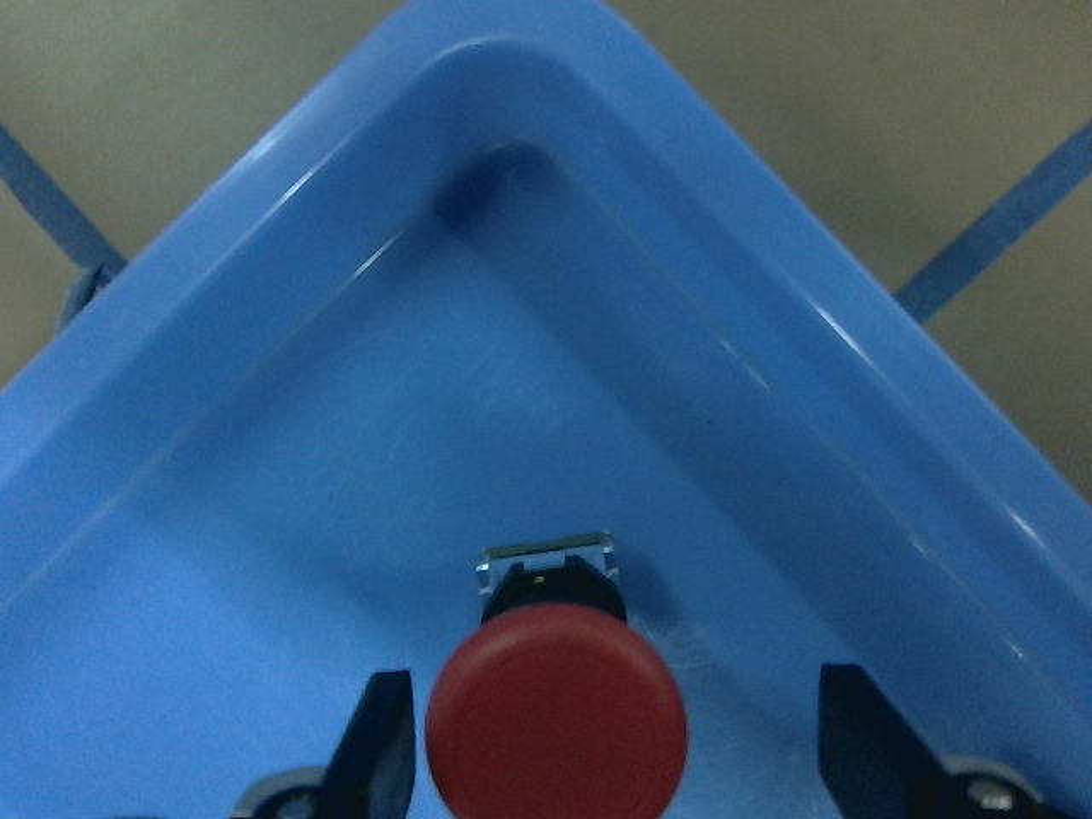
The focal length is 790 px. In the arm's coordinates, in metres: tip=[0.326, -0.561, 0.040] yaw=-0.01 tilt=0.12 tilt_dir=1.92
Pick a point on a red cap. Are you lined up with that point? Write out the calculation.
Red cap: pixel (555, 720)
Where the gripper would land: (612, 696)
Offset right in the image ≈ -0.010 m
Offset up in the image ≈ 0.005 m (measured parallel to the ground, though from here the point appears below the landing spot)
Image right, in the arm's axes = (cos(yaw), sin(yaw)) = (cos(-0.01), sin(-0.01)) = (1.000, -0.010)
Image up, in the arm's axes = (-sin(yaw), cos(yaw)) = (0.010, 1.000)
Move = offset right × image right + offset up × image up = -0.010 × (1.000, -0.010) + 0.005 × (0.010, 1.000) = (-0.010, 0.005) m
New position = tip + move = (0.326, -0.561) + (-0.010, 0.005) = (0.316, -0.556) m
Distance to move = √((-0.010)² + 0.005²) = 0.011 m
Lined up (within 0.02 m)? 0.011 < 0.02, so yes
